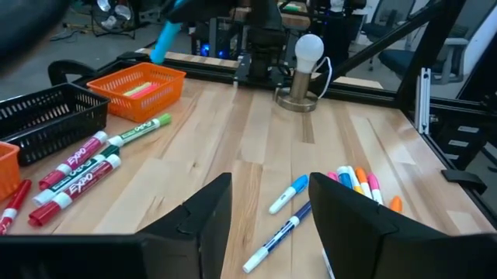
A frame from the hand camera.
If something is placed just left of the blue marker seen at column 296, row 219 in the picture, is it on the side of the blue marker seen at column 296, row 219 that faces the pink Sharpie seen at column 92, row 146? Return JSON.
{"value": "yes"}
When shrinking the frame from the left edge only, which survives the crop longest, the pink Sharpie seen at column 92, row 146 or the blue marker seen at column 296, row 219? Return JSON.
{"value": "the blue marker"}
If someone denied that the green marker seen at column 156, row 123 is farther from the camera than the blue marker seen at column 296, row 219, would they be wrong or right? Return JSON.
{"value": "wrong"}
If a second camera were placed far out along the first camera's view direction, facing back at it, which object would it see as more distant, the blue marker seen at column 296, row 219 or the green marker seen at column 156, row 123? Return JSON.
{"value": "the blue marker"}
